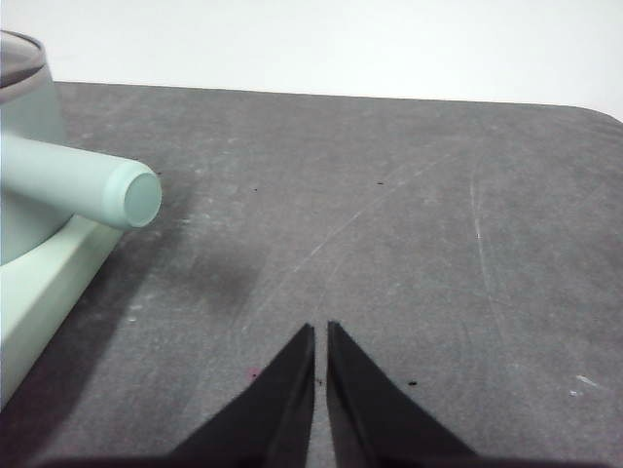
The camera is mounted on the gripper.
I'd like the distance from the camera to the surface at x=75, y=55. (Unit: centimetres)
Roughly 66.1 cm.
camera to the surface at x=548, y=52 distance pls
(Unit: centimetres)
Roughly 63.6 cm.
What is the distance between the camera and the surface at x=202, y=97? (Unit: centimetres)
Roughly 64.5 cm.
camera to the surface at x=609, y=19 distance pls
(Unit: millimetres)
Roughly 609 mm.
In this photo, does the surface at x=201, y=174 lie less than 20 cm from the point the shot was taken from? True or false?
False.
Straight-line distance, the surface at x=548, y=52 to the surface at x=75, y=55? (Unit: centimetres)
Roughly 69.7 cm.
